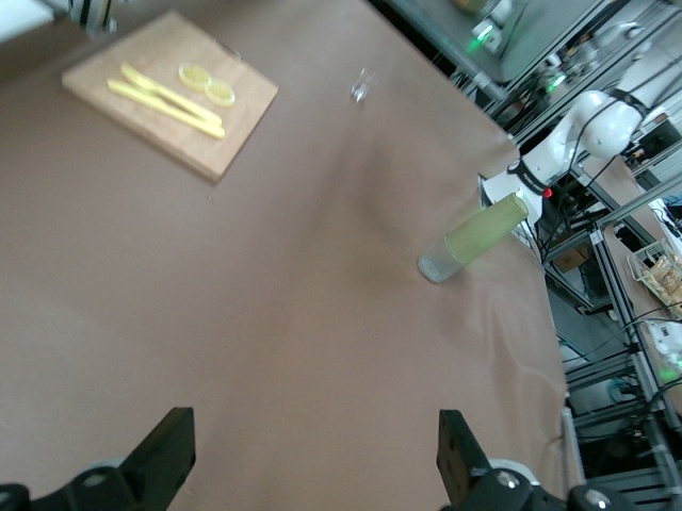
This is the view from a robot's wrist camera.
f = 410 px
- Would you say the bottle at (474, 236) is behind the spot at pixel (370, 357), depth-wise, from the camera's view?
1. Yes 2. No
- 1.
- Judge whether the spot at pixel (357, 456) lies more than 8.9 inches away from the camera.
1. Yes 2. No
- 1.
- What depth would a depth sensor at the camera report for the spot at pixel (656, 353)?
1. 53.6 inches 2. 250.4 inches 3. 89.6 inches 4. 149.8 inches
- 1.
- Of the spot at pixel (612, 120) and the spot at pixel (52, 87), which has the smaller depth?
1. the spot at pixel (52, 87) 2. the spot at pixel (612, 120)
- 1.
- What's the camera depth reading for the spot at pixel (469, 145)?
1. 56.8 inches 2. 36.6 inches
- 1.
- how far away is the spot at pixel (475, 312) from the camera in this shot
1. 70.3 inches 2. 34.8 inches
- 2.
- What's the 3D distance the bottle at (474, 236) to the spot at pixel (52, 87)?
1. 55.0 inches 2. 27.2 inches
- 2.
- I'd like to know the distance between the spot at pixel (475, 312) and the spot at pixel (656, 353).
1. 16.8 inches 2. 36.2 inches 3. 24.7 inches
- 2.
